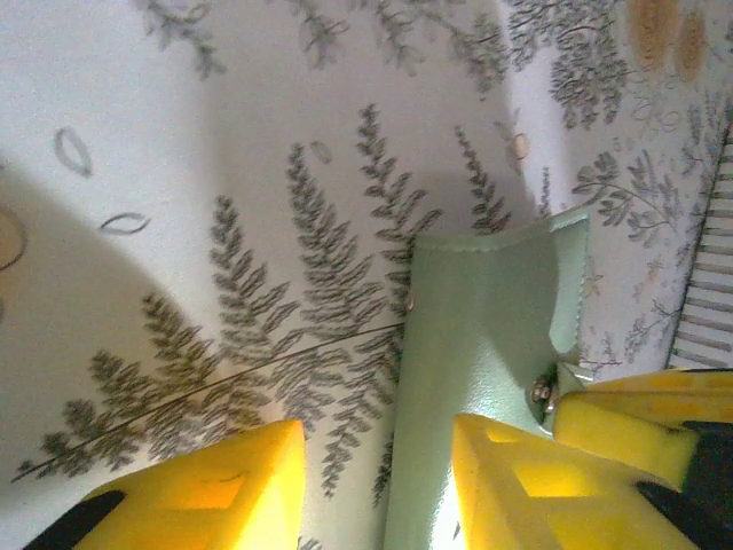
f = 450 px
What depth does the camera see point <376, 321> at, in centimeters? 10.9cm
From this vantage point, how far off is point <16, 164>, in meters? 0.062m
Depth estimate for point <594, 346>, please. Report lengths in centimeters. 18.9cm
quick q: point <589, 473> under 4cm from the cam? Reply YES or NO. NO
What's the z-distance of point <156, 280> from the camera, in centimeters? 7.6cm
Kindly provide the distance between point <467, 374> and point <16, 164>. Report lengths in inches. 3.8in
